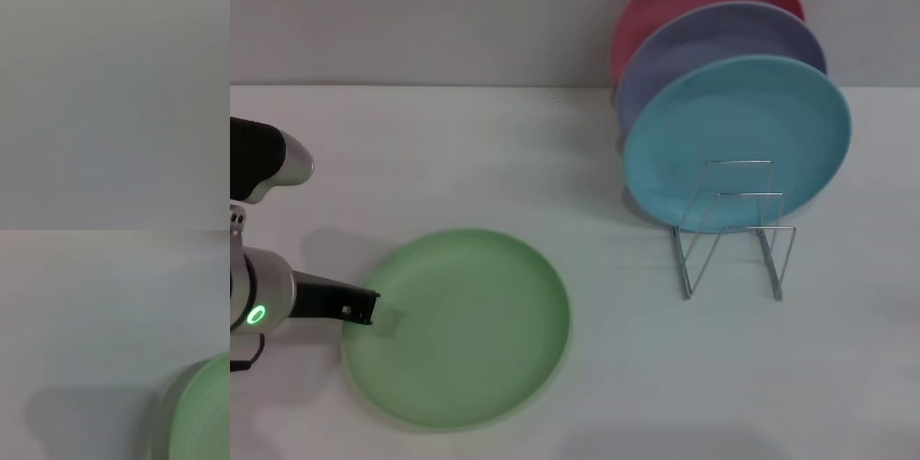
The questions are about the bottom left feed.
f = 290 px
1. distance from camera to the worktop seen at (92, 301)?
around 0.300 m
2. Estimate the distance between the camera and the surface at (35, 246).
around 0.335 m
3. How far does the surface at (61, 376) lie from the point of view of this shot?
around 0.269 m
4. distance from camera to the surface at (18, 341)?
around 0.279 m
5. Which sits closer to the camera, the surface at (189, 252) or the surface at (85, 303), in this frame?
the surface at (85, 303)
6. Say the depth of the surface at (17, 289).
around 0.300 m
